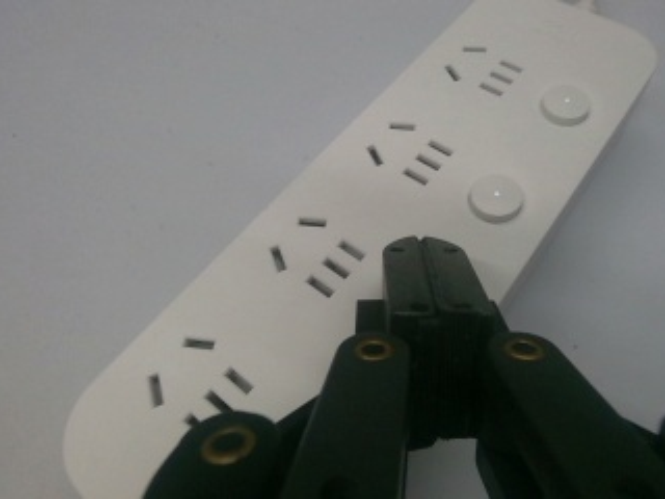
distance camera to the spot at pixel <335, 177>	132 mm.
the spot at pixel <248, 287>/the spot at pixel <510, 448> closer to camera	The spot at pixel <510, 448>.
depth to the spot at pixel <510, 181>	121 mm.
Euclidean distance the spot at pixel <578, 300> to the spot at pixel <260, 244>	98 mm.
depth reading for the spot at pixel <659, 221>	144 mm.
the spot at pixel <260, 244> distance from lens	124 mm.
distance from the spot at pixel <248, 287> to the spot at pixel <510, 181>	76 mm.
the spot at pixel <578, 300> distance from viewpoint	135 mm.
